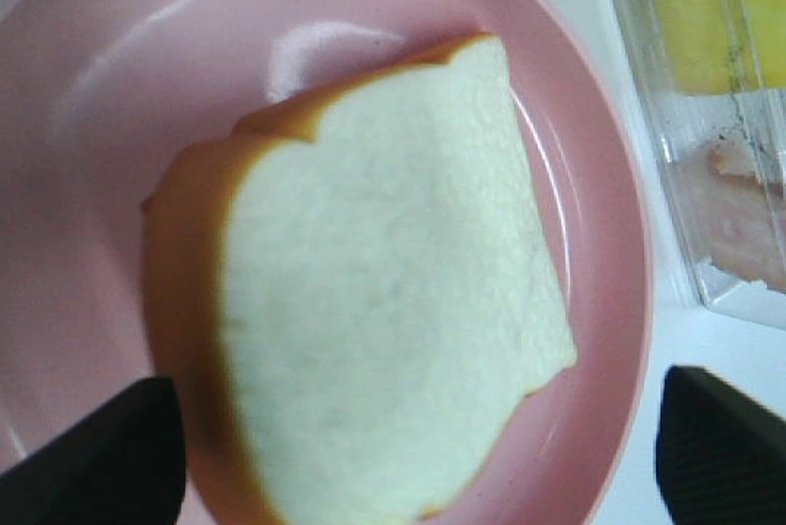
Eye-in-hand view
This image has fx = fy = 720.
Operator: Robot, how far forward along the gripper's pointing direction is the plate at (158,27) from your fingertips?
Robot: 8.0 cm
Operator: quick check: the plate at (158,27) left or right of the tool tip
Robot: Left
